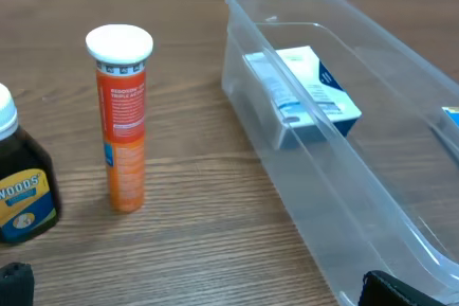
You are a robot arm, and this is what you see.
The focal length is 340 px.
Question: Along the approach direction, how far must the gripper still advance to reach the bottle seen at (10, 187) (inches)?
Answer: Estimated 4.0 inches.

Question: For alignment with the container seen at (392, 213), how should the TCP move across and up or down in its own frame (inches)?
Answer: Move 3.9 inches to the right and 1.0 inches down.

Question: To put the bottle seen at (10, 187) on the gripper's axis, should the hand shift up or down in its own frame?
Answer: In the tool frame, the vertical direction toward the bottle seen at (10, 187) is down.

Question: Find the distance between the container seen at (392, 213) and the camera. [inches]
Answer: 6.7 inches.

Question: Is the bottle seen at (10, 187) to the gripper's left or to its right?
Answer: I'd say left.

